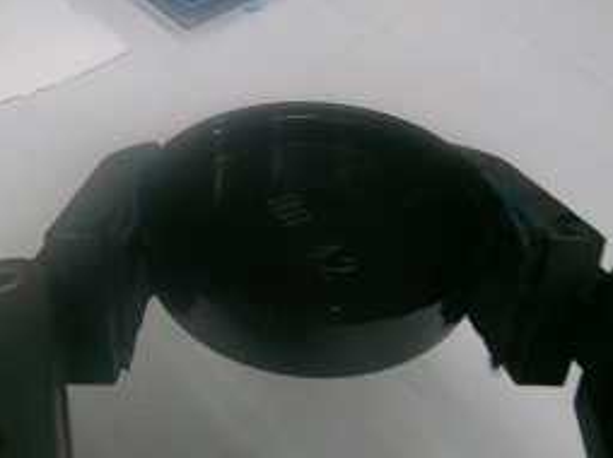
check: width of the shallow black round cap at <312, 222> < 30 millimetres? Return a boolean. False
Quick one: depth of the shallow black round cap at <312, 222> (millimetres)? 104
